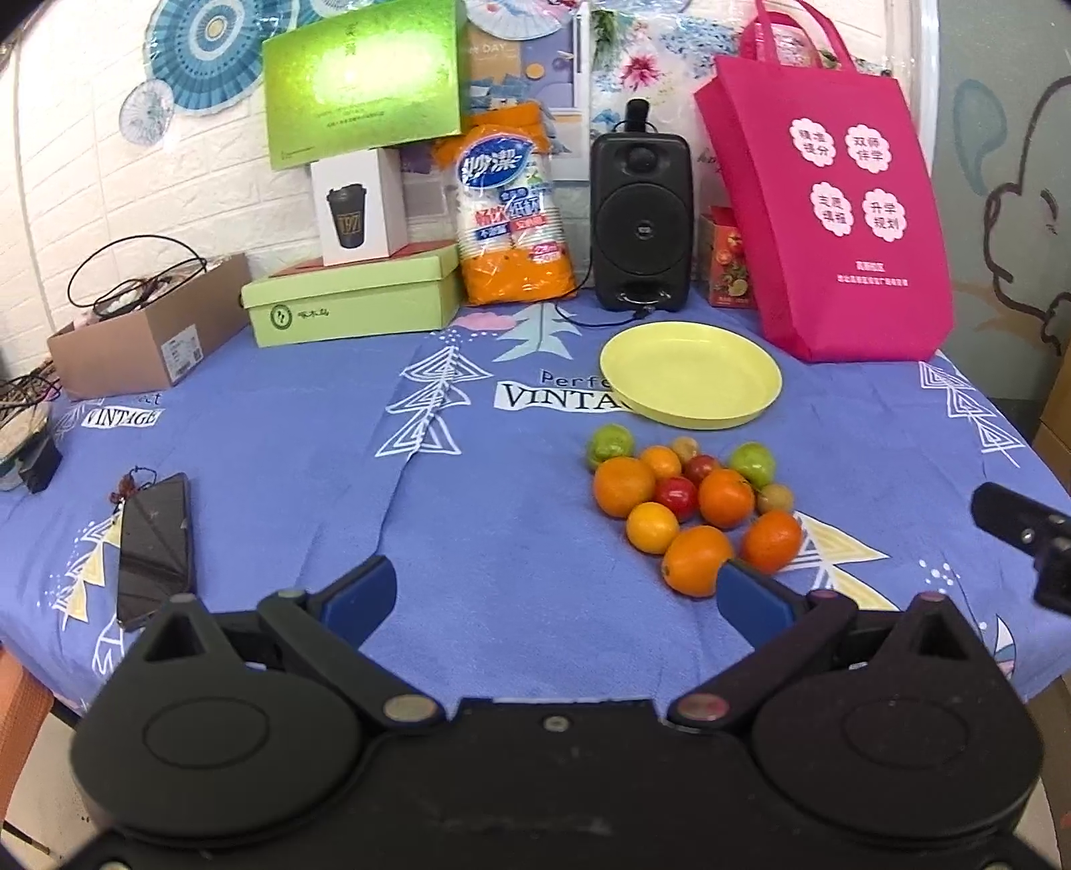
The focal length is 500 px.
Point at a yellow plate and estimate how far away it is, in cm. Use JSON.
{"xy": [686, 375], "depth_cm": 50.0}
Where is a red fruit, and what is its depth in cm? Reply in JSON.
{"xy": [678, 494], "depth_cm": 33.2}
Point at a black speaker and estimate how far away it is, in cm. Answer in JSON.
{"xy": [641, 173], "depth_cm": 53.3}
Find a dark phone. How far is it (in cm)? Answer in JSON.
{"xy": [158, 536], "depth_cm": 31.1}
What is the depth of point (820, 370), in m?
0.509
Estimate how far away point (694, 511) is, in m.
0.335
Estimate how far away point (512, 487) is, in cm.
37.3
